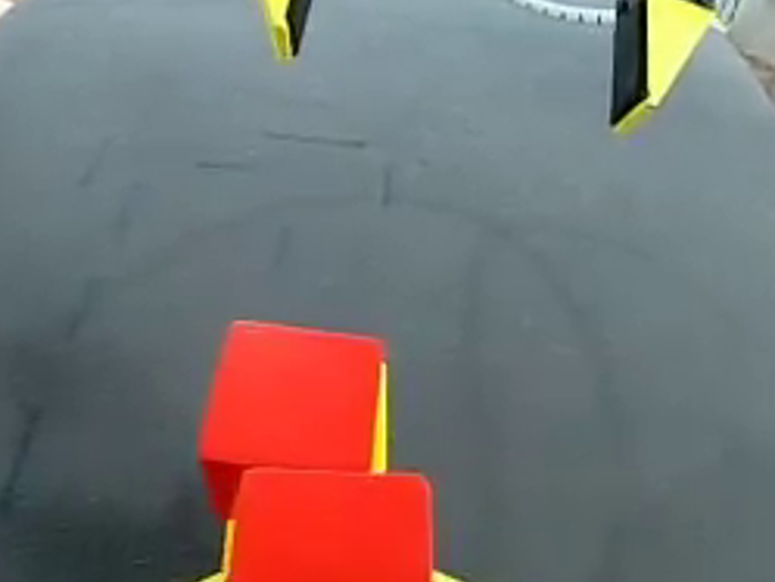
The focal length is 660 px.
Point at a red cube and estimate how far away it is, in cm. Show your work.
Location: (334, 546)
Edge pixels: (232, 561), (431, 565)
Size in pixels = sqrt((431 - 232)^2 + (565 - 561)^2) = 199 px
Real size: about 3.0 cm
Distance from the camera = focal length * real size / size in pixels = 660 * 3.0 / 199 = 9.9 cm
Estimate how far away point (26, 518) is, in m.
0.22
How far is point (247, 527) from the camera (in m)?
0.10
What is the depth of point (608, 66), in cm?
45.9
